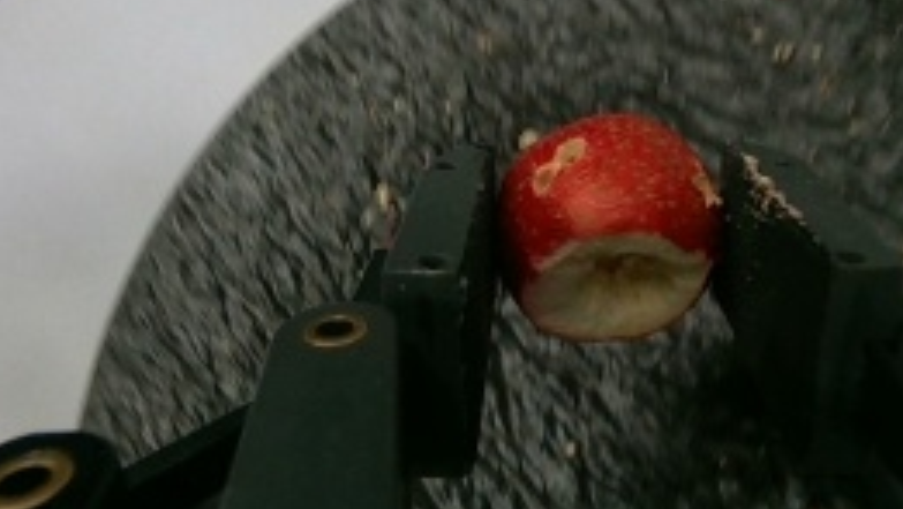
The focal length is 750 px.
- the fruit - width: 2.7 centimeters
